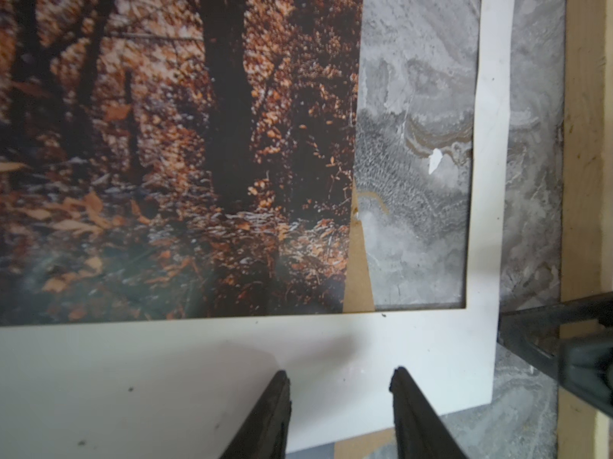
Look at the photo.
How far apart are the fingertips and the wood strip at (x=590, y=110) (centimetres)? 20.5
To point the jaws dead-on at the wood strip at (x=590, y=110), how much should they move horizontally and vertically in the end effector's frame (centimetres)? 15.4 right, 8.2 up
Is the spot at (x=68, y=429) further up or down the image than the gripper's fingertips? down
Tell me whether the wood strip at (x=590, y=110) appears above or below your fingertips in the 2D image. above
